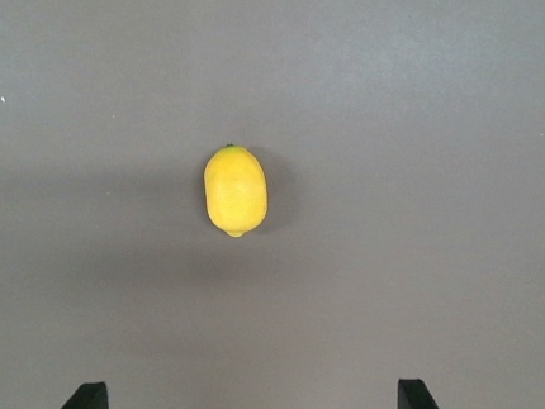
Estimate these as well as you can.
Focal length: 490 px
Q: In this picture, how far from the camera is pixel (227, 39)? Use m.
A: 0.498m or so.
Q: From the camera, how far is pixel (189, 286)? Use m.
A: The camera is 0.553m from pixel (189, 286).
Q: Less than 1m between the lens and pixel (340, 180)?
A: Yes.
